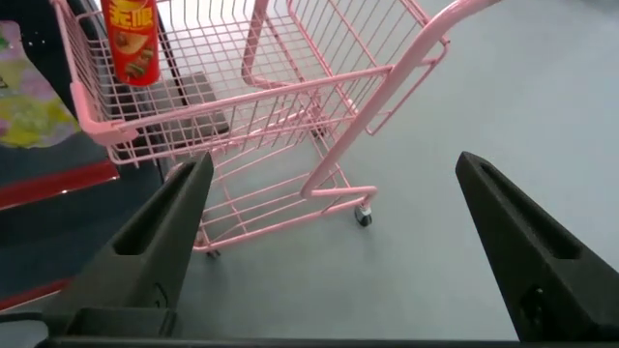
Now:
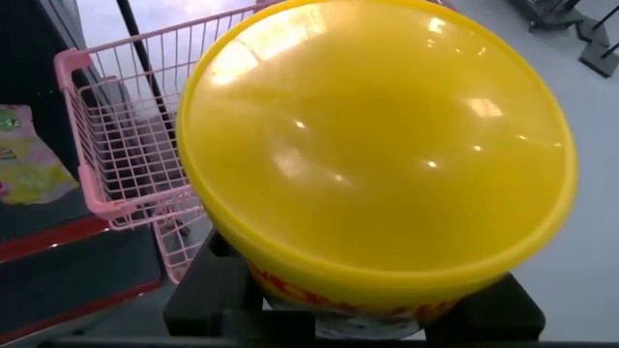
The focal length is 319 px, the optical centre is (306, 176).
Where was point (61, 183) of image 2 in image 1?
[62, 123]
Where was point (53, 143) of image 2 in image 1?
[50, 76]
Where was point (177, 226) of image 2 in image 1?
hidden
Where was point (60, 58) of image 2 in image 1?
out of view
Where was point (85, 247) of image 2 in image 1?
[98, 208]
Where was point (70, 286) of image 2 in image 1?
[84, 247]
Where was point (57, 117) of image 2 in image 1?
[53, 46]
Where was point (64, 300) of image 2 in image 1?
[79, 260]
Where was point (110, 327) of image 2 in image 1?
hidden
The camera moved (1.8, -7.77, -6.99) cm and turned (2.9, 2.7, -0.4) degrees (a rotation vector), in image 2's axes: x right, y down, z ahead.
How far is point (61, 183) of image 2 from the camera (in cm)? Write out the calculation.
Match in image 1: (62, 123)
Lens distortion: small
Without the rotation = (62, 123) rotated by (-2.9, -2.7, 0.4) degrees = (40, 136)
Parallax in y = 136 - 183 = -47 px
Pixels from centre = 136 - 176 = -40 px
Depth = (focal length * move down - pixels from centre * move ahead) / parallax = (319 * (-7.77) - (-40) * (-6.99)) / (-47) = (-2478.63 - 279.6) / (-47) = -2758.23 / (-47) = 58.7 cm
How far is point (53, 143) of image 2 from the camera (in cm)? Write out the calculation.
Match in image 1: (50, 76)
Lens distortion: small
Without the rotation = (50, 76) rotated by (-2.9, -2.7, 0.4) degrees = (29, 88)
Parallax in y = 88 - 143 = -55 px
Pixels from centre = 88 - 176 = -88 px
Depth = (focal length * move down - pixels from centre * move ahead) / parallax = (319 * (-7.77) - (-88) * (-6.99)) / (-55) = (-2478.63 - 615.12) / (-55) = -3093.75 / (-55) = 56.2 cm
